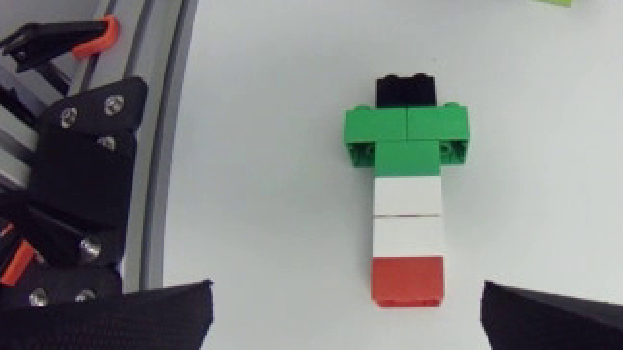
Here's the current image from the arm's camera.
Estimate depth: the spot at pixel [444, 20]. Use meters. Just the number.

0.277

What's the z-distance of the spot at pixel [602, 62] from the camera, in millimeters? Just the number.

237

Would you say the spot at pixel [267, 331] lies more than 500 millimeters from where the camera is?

No.

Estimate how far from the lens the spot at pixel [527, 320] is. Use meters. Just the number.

0.082

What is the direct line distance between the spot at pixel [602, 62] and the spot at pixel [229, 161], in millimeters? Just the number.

251

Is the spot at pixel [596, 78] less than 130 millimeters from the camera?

No.

